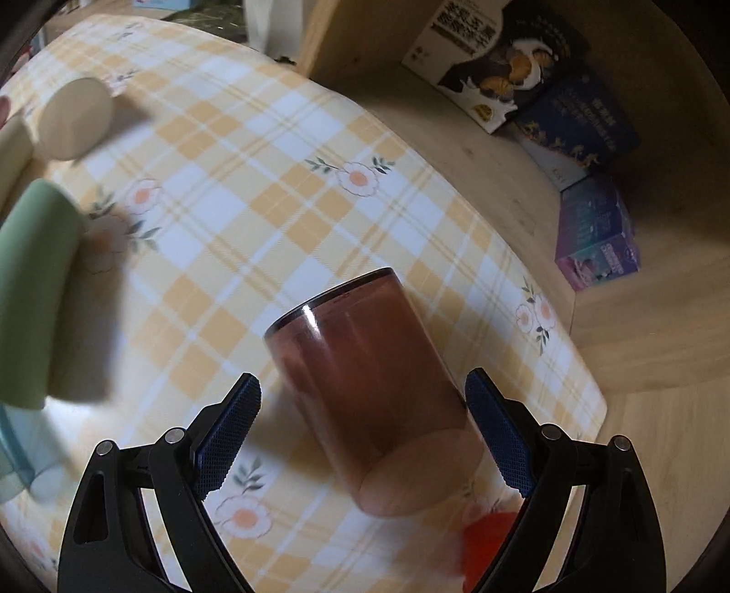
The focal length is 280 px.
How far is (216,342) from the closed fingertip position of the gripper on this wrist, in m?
0.077

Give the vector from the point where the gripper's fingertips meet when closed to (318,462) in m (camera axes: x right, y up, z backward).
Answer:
(-0.024, -0.051, -0.007)

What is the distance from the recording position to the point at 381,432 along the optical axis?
93 mm

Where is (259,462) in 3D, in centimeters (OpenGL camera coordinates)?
(-5.3, -8.4, -12.5)

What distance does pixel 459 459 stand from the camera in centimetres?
9.9

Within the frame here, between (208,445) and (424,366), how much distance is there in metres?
0.081

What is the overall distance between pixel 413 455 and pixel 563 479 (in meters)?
0.057

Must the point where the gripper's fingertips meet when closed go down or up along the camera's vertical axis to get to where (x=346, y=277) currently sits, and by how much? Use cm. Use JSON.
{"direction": "up", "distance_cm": 5.2}

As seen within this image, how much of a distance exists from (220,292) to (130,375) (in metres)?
0.071

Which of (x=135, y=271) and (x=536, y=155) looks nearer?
(x=135, y=271)

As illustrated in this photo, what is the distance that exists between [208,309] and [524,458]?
0.152 meters

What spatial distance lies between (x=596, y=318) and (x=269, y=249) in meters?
0.367

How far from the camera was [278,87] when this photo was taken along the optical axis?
7.11 inches

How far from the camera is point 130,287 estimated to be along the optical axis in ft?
0.386

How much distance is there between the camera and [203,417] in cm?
7.8

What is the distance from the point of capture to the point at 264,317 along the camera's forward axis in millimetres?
144

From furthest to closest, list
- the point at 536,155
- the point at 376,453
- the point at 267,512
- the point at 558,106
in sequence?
the point at 536,155
the point at 558,106
the point at 267,512
the point at 376,453

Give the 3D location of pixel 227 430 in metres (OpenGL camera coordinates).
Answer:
(-0.045, -0.043, -0.081)

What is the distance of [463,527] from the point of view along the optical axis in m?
0.157

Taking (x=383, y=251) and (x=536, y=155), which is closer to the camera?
(x=383, y=251)

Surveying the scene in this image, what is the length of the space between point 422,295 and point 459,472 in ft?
0.379

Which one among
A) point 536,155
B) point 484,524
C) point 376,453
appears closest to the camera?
point 376,453

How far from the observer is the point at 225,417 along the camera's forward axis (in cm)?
8.1

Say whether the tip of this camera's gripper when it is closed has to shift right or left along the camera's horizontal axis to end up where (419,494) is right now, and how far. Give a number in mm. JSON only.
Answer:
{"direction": "right", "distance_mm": 23}

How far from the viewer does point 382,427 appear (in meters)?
0.094

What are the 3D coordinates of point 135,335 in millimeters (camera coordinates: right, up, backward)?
(-120, -17, -114)

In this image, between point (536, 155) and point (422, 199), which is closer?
point (422, 199)
